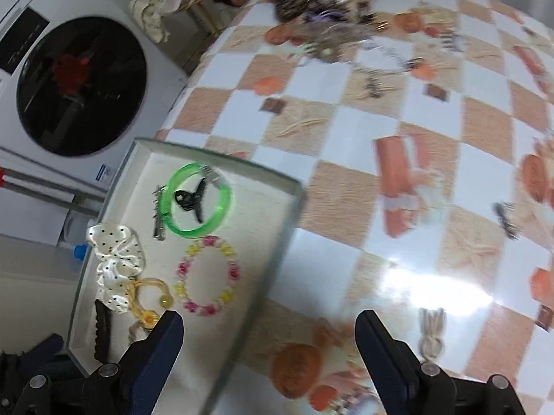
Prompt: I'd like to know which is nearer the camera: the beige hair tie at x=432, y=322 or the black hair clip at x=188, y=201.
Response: the beige hair tie

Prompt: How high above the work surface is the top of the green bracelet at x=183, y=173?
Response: approx. 1.8 cm

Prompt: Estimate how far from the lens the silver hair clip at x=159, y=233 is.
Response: approx. 26.5 cm

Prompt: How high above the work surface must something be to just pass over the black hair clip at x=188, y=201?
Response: approx. 2.4 cm

